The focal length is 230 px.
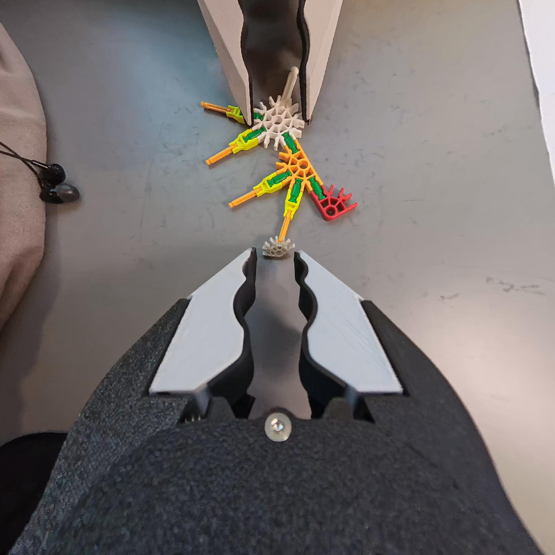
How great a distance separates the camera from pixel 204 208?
0.549ft

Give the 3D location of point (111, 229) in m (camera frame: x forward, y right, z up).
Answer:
(0.168, -0.120, 0.034)

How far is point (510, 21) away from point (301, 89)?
167mm

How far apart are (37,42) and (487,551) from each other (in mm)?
351

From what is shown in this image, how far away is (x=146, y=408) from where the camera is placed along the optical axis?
0.059m

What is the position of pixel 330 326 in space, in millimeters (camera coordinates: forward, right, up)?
(83, 19, -17)

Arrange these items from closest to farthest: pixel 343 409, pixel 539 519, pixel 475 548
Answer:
1. pixel 475 548
2. pixel 343 409
3. pixel 539 519

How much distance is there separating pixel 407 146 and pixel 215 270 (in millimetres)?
162

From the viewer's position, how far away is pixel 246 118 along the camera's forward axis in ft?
0.523

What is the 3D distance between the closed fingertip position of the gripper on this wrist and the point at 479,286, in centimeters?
13.6

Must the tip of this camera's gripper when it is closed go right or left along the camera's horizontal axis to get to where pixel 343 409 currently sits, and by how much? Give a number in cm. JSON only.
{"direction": "right", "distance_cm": 1.7}

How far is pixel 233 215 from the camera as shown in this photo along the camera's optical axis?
0.166 meters

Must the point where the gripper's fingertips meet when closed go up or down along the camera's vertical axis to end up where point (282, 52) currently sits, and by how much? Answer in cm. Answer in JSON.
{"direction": "up", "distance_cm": 15.5}

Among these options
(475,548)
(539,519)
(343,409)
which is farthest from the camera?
(539,519)

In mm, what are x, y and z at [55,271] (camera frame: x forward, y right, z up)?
(167, -160, 4)

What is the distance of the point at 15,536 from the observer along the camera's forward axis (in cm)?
12.9

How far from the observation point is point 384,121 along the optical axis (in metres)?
0.168

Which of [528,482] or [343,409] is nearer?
[343,409]

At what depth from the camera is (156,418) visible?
57mm

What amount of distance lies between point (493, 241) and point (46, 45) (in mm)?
364

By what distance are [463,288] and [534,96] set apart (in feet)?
0.482

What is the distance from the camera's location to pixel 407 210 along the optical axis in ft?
0.529

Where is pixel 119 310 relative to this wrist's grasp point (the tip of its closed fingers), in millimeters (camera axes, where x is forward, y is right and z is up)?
(10, -111, -37)

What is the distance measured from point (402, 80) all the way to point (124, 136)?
209 mm

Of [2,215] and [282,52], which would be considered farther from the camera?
[282,52]

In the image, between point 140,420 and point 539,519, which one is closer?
point 140,420

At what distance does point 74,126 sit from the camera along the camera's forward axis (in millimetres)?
176
